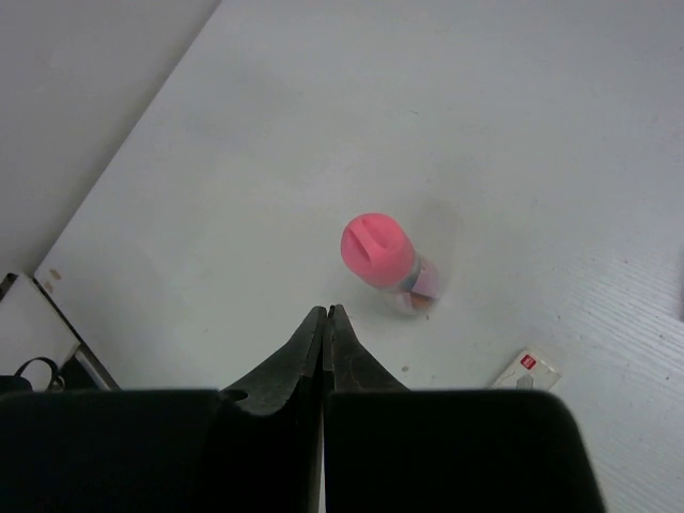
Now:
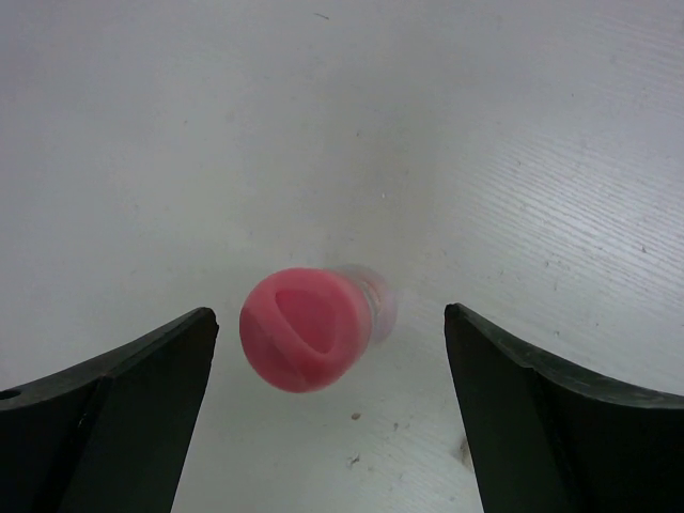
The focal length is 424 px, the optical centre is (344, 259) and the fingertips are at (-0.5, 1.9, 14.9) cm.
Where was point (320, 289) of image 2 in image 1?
[386, 220]
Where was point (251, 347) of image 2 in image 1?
[347, 251]
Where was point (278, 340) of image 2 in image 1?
[362, 240]
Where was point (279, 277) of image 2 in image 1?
[366, 215]
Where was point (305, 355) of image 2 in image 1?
[375, 249]
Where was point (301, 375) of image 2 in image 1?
[372, 261]
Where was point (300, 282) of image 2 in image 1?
[377, 216]
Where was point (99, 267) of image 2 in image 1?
[252, 256]
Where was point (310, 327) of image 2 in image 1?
[379, 236]
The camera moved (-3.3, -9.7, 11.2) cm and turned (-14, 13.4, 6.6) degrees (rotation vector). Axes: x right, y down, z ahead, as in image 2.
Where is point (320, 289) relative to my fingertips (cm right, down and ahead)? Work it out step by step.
Match in image 1: (386, 220)
Lens distortion: small
Corrected for the turn = (386, 220) rotated by (14, -13.4, -6.6) degrees = (274, 111)
Parallax in y = 111 - 289 = -178 px
Pixels from centre = 111 - 259 = -148 px
Depth = (focal length * move down - pixels from centre * move ahead) / parallax = (424 * (-9.7) - (-148) * 11.2) / (-178) = (-4112.8 - (-1657.6)) / (-178) = -2455.2 / (-178) = 13.8 cm
Right of the camera = (x - centre x) * depth / focal length = (320 - 344) * 13.8 / 424 = -0.8 cm
Down from the camera = (y - centre y) * depth / focal length = (289 - 259) * 13.8 / 424 = 1.0 cm
From the fingertips = (right, down, depth) - fingertips = (-0.8, 1.0, 13.8) - (-0.5, 1.9, 14.9) = (-0.3, -0.9, -1.1) cm
Would closing now pinch that exact spot? maybe
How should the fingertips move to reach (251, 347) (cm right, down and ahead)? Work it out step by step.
Match in image 1: (347, 251)
Lens distortion: small
Corrected for the turn = (347, 251) rotated by (14, -13.4, -6.6) degrees = (237, 148)
Parallax in y = 148 - 347 = -199 px
Pixels from centre = 148 - 259 = -111 px
Depth = (focal length * move down - pixels from centre * move ahead) / parallax = (424 * (-9.7) - (-111) * 11.2) / (-199) = (-4112.8 - (-1243.2)) / (-199) = -2869.6 / (-199) = 14.4 cm
Right of the camera = (x - centre x) * depth / focal length = (251 - 344) * 14.4 / 424 = -3.2 cm
Down from the camera = (y - centre y) * depth / focal length = (347 - 259) * 14.4 / 424 = 3.0 cm
From the fingertips = (right, down, depth) - fingertips = (-3.2, 3.0, 14.4) - (-0.5, 1.9, 14.9) = (-2.7, 1.1, -0.5) cm
Would closing now pinch that exact spot? maybe
